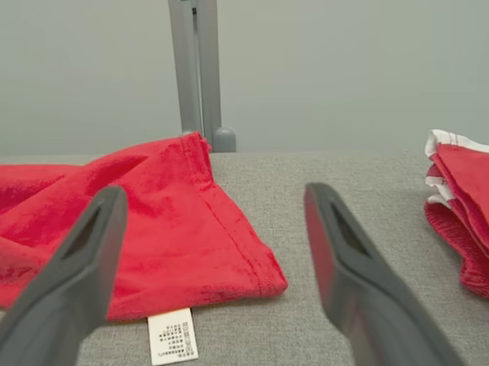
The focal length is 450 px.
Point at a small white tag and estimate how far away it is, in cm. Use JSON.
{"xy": [173, 329], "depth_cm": 26.5}
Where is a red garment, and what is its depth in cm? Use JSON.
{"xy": [14, 211], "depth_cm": 33.6}
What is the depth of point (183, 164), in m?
0.396
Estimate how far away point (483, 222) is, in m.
0.269
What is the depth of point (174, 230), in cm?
33.6
